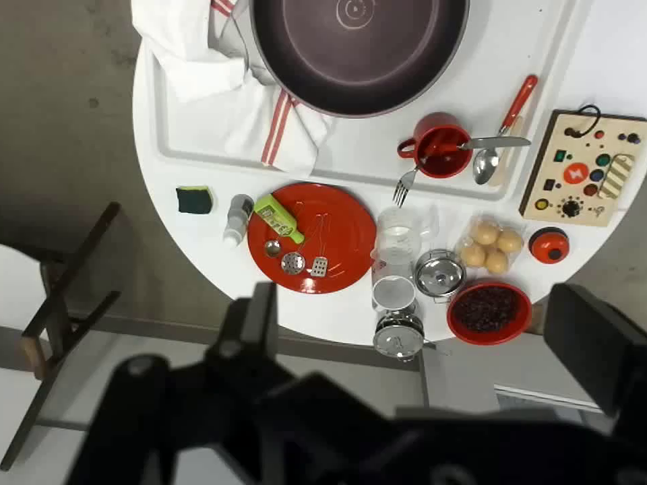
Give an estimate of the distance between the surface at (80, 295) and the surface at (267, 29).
~1.766 meters

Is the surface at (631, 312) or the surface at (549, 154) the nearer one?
The surface at (549, 154)

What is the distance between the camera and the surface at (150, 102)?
~0.855 meters

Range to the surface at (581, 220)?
~0.879 meters

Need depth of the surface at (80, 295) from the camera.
~2.121 meters

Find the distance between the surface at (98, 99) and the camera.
~1.640 meters

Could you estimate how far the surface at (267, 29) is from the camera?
~0.748 meters

